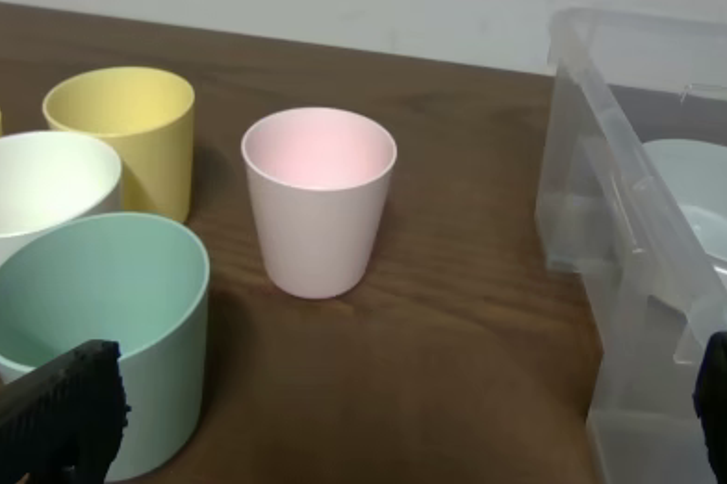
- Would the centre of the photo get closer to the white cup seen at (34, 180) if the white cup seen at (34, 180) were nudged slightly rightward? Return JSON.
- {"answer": "yes"}
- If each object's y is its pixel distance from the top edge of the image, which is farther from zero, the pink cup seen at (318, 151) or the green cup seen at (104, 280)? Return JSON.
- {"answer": "the green cup"}
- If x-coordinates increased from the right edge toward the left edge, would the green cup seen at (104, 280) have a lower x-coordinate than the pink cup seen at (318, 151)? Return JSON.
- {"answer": "no"}
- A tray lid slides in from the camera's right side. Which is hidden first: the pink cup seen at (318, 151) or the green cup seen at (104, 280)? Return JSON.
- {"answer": "the pink cup"}
